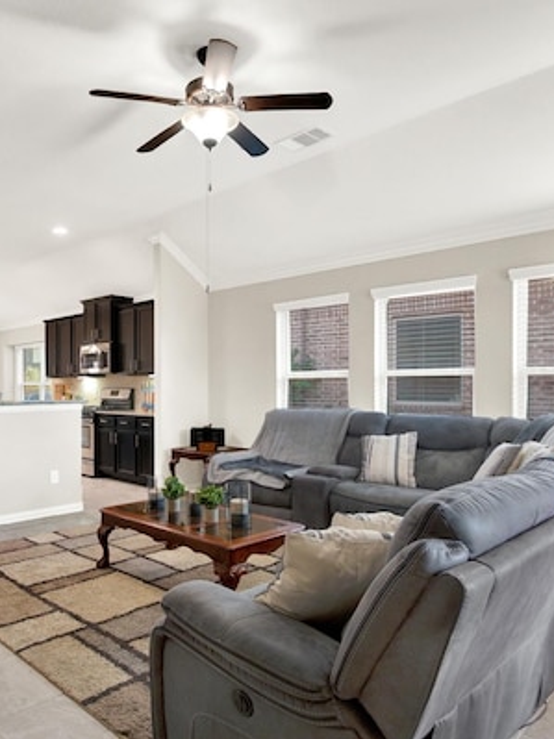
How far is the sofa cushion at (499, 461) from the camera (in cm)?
365.4
